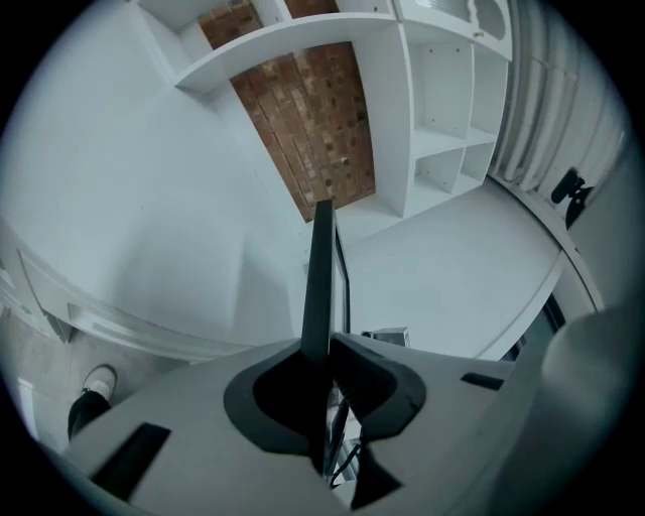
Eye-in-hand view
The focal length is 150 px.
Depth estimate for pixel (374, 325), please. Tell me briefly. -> It's about 71.4 cm away.
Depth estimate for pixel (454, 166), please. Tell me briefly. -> It's about 56.0 cm away.
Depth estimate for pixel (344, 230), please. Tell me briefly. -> It's about 68.1 cm away.
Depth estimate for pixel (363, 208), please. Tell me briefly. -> It's about 71.2 cm away.
